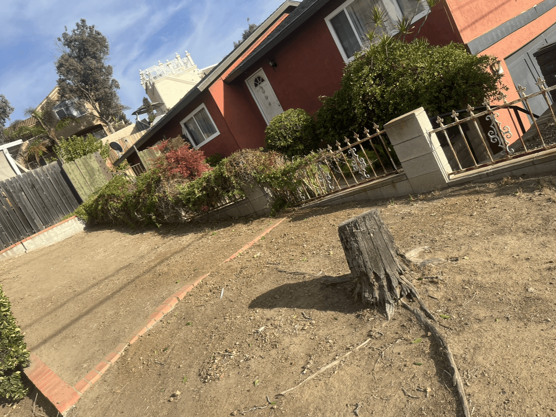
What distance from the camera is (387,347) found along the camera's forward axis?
3.27 metres

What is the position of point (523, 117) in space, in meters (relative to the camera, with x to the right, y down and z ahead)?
(6.37, -2.35, 10.42)

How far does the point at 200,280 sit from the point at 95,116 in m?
38.0

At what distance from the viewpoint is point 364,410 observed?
9.08ft

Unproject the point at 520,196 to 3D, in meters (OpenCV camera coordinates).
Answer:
(3.03, -0.14, 5.04)

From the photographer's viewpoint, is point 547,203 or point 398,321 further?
point 547,203

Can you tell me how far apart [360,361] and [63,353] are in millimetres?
4262

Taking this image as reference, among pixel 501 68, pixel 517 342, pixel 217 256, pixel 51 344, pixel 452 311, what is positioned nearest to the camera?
pixel 517 342

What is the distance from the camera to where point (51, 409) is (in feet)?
15.1

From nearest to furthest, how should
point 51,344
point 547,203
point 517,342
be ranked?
point 517,342 < point 547,203 < point 51,344

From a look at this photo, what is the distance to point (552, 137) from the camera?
6.33m

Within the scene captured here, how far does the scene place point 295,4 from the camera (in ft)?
49.8

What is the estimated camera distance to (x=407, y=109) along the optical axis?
782cm

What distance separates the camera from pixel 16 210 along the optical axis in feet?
40.2

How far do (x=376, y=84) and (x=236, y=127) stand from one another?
23.5ft

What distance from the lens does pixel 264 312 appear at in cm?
450

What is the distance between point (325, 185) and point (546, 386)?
5447mm

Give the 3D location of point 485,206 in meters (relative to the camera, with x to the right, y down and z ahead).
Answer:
(2.68, -0.02, 5.17)

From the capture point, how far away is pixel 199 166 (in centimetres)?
994

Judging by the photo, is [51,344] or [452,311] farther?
[51,344]

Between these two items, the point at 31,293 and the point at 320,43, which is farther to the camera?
the point at 320,43

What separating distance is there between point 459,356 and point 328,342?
1.11 meters

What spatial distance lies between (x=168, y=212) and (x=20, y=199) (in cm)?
588
